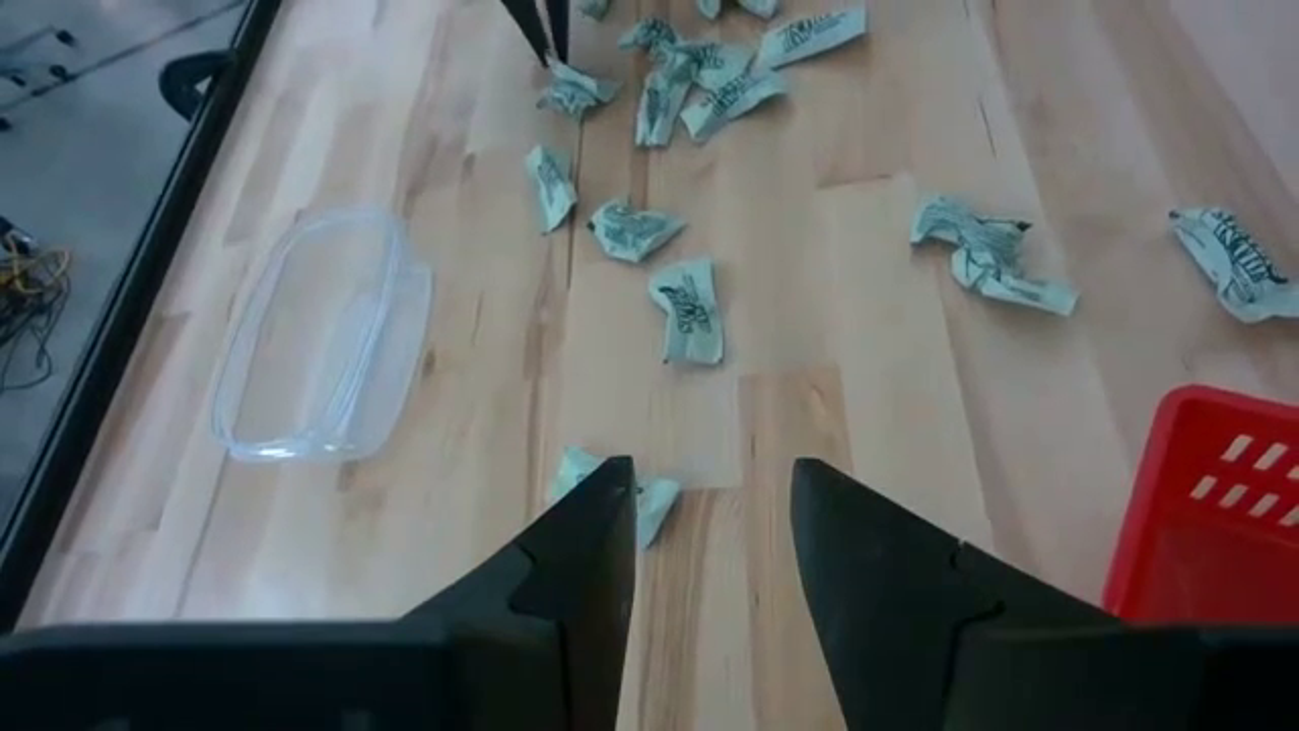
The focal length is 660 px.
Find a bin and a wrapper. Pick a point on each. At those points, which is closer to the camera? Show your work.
Bin: at (325, 334), depth ≈ 40.9 cm
Wrapper: at (687, 315), depth ≈ 30.3 cm
Comparison: 30.3 < 40.9
Closer to the camera: wrapper
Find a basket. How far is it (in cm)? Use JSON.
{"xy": [1214, 539], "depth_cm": 20.9}
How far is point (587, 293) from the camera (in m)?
0.34
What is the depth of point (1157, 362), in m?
0.23
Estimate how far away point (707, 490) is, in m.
0.27
